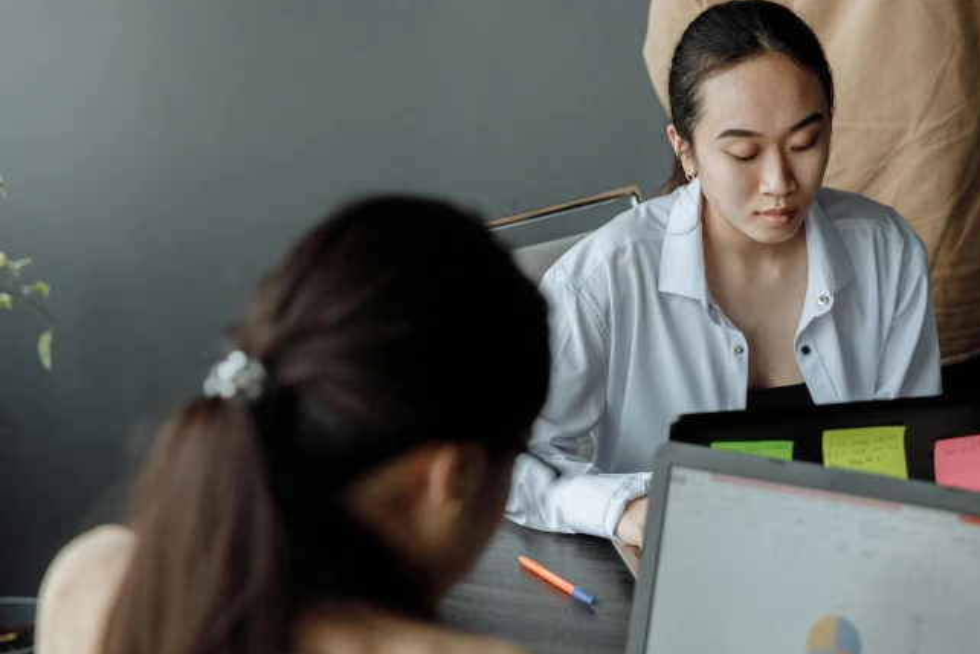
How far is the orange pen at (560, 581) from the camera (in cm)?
135.8
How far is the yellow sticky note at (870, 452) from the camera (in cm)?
120.5
